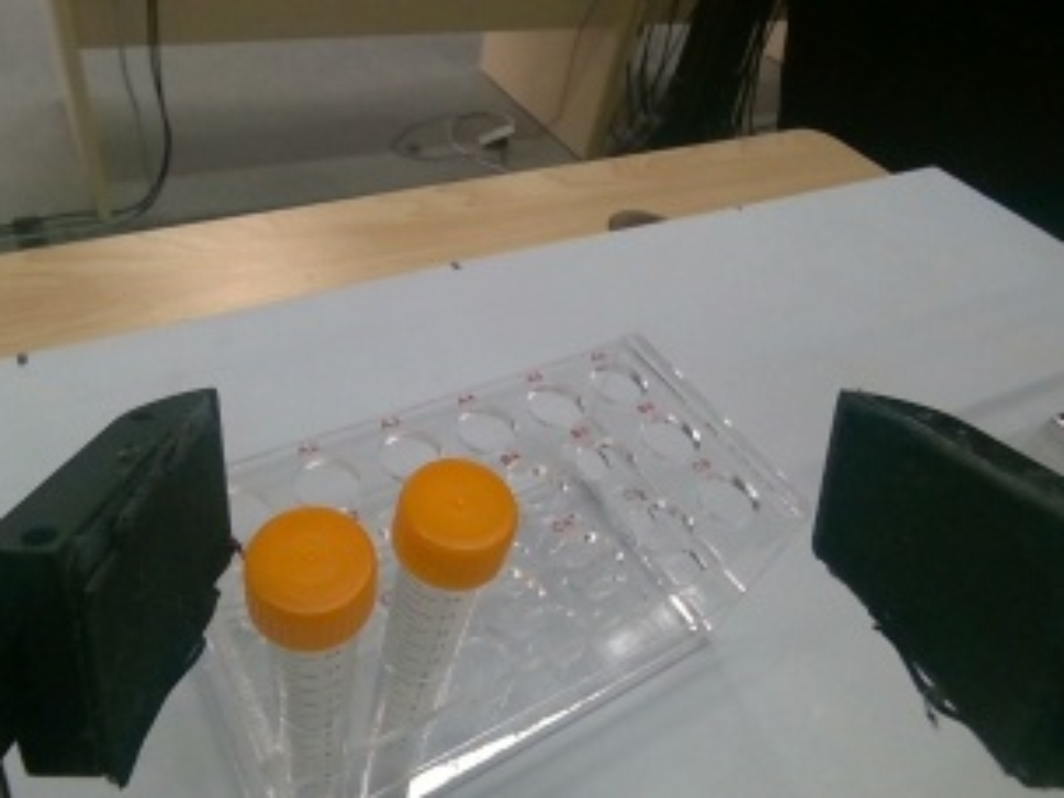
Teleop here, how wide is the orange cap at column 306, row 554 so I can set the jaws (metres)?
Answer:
The orange cap at column 306, row 554: about 0.019 m.
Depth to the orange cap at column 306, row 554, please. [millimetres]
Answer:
It's 119 mm away.
